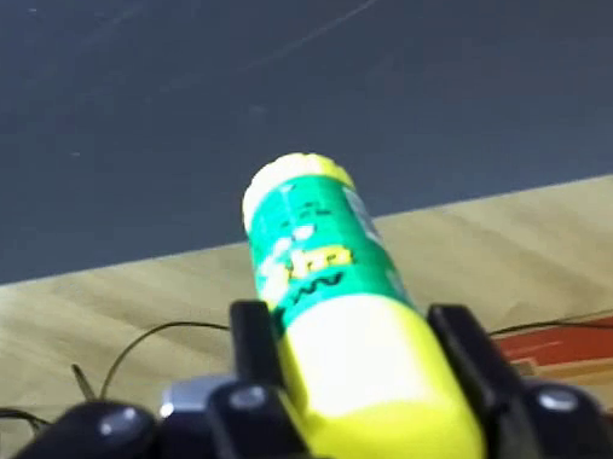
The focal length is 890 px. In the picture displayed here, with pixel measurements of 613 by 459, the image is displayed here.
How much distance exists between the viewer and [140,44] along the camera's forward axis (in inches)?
16.36

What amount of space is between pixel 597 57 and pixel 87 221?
271 millimetres

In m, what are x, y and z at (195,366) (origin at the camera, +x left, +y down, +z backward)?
(0.204, 0.251, -1.597)

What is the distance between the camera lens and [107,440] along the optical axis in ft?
0.367

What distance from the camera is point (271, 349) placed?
146 millimetres

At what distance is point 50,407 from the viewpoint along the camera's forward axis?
5.321 feet

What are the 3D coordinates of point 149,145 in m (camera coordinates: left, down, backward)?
(0.081, -0.043, -0.450)

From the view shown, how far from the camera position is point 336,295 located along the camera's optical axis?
0.163m

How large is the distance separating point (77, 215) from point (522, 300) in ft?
4.065

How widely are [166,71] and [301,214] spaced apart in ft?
0.836

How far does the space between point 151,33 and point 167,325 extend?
1159 millimetres

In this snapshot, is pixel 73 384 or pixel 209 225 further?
pixel 73 384

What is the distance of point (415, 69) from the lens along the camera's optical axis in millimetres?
445

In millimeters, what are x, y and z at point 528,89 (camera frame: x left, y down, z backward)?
(-108, -69, -461)

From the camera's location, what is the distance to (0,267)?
0.484m

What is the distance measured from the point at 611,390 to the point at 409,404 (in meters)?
1.476

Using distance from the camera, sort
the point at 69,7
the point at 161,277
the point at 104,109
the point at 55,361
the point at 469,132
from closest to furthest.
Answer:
the point at 69,7
the point at 104,109
the point at 469,132
the point at 161,277
the point at 55,361

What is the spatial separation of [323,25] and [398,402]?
0.312 metres

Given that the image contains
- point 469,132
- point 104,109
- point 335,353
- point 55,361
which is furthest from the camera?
point 55,361

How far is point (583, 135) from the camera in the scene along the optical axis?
1.581 feet

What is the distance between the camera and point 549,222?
1499 mm

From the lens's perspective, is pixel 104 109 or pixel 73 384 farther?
pixel 73 384
